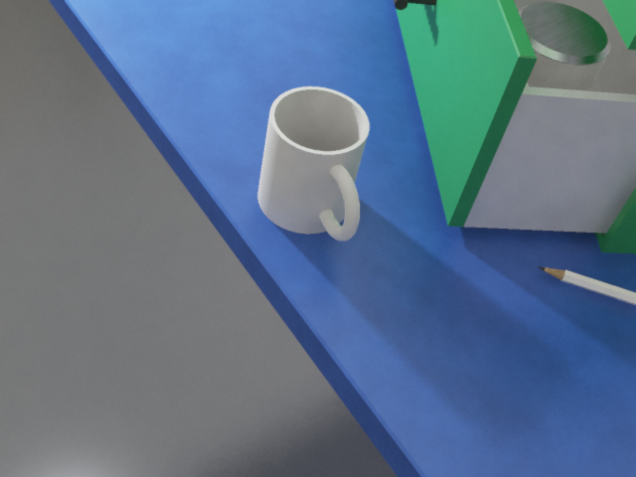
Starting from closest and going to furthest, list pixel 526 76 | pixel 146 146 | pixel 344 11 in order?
pixel 526 76 < pixel 344 11 < pixel 146 146

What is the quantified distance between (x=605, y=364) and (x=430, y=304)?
0.125m

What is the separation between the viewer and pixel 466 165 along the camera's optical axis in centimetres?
58.0

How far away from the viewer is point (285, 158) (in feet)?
1.815

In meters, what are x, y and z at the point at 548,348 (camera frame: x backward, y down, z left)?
(-0.567, 0.075, -0.157)

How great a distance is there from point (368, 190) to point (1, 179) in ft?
3.518

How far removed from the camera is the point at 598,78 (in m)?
0.729

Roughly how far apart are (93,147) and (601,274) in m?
1.193

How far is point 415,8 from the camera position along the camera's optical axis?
2.372ft

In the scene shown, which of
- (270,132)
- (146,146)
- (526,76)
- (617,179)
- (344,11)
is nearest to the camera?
(526,76)

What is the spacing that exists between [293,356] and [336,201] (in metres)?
0.815

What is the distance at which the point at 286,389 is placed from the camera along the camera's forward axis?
132.4 centimetres

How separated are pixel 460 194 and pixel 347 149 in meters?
0.096

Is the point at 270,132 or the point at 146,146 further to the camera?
the point at 146,146

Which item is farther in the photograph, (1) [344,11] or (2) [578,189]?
(1) [344,11]

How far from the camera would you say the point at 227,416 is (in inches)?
50.25

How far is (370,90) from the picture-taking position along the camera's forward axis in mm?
719

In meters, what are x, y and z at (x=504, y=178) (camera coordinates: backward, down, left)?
(-0.583, -0.042, -0.131)

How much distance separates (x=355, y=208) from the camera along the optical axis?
0.541 metres

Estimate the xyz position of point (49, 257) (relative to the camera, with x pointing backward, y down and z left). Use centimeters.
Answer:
(-141.7, 3.3, 45.9)

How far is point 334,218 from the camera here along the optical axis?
0.583 meters

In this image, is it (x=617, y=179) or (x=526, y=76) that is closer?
(x=526, y=76)

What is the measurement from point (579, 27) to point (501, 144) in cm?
13.0
